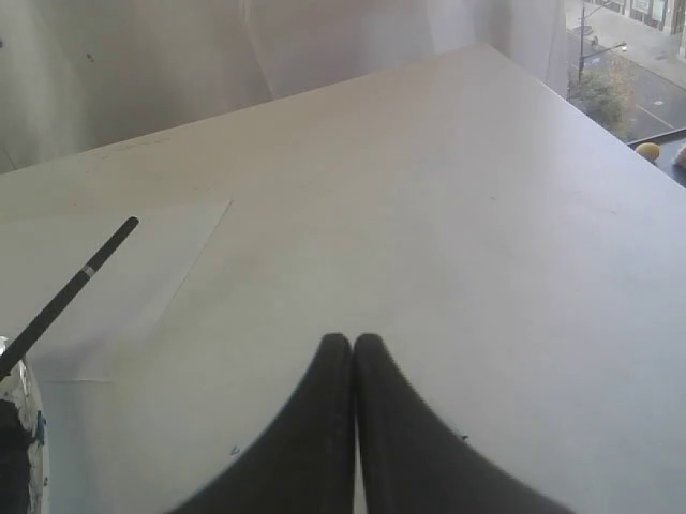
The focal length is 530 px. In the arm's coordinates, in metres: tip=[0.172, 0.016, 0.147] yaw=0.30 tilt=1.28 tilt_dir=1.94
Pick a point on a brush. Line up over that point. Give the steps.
Brush: at (70, 287)
Going straight down, the gripper lands: below the image
Offset right in the image ≈ -0.219 m
Offset up in the image ≈ 0.202 m
Image right, in the arm's axes = (cos(yaw), sin(yaw)) = (cos(0.30), sin(0.30)) = (0.955, 0.296)
Image up, in the arm's axes = (-sin(yaw), cos(yaw)) = (-0.296, 0.955)
Move = offset right × image right + offset up × image up = -0.219 × (0.955, 0.296) + 0.202 × (-0.296, 0.955) = (-0.269, 0.128) m
Goal = tip + move = (0.172, 0.016) + (-0.269, 0.128) = (-0.097, 0.144) m
Distance to move = √((-0.269)² + 0.128²) = 0.298 m
Lined up to begin with (within 0.02 m)? 0.298 ≥ 0.02, so no
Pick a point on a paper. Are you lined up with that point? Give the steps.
Paper: at (140, 258)
Going straight down, the gripper lands: below the image
Offset right in the image ≈ -0.212 m
Offset up in the image ≈ 0.283 m
Image right, in the arm's axes = (cos(yaw), sin(yaw)) = (cos(0.30), sin(0.30)) = (0.955, 0.296)
Image up, in the arm's axes = (-sin(yaw), cos(yaw)) = (-0.296, 0.955)
Move = offset right × image right + offset up × image up = -0.212 × (0.955, 0.296) + 0.283 × (-0.296, 0.955) = (-0.286, 0.208) m
Goal = tip + move = (0.172, 0.016) + (-0.286, 0.208) = (-0.114, 0.224) m
Distance to move = √((-0.286)² + 0.208²) = 0.354 m
Lined up (within 0.02 m)? 0.354 ≥ 0.02, so no
